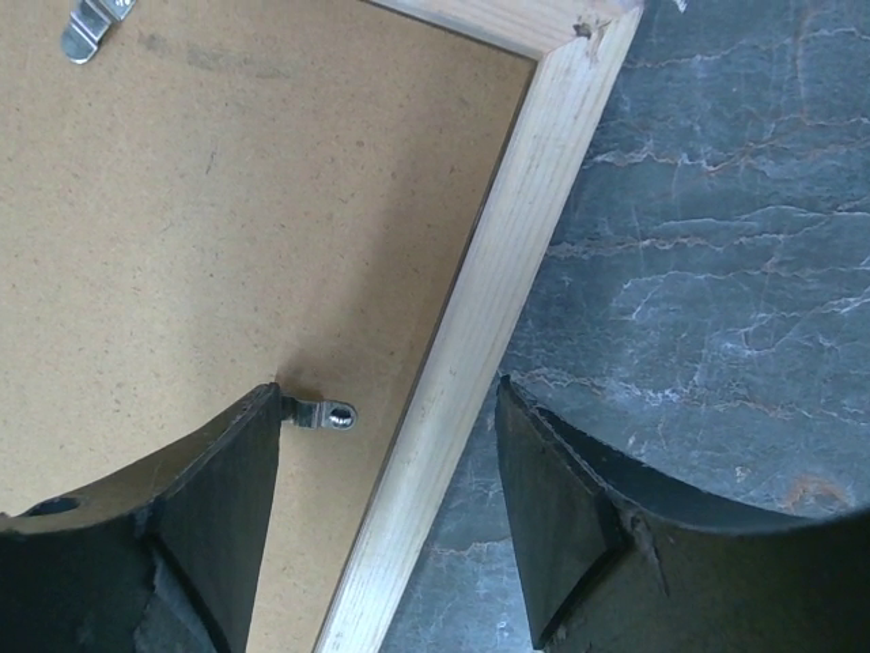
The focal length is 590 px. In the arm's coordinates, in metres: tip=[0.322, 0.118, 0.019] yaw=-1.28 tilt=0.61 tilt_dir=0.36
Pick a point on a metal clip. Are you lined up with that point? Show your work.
Metal clip: at (82, 27)
Where the gripper would land if it went straight down: (390, 377)
Gap right in the image ≈ -0.071 m
Gap up in the image ≈ 0.088 m
Image right, in the arm's axes = (cos(yaw), sin(yaw)) = (cos(-1.28), sin(-1.28)) = (0.287, -0.958)
Image up, in the arm's axes = (-sin(yaw), cos(yaw)) = (0.958, 0.287)
Move = gap right × image right + gap up × image up = -0.071 × (0.287, -0.958) + 0.088 × (0.958, 0.287) = (0.064, 0.093) m
New position = tip + move = (0.322, 0.118) + (0.064, 0.093) = (0.386, 0.211) m
Length of the move = √(0.064² + 0.093²) = 0.113 m
Lined up (within 0.02 m)? 0.113 ≥ 0.02, so no
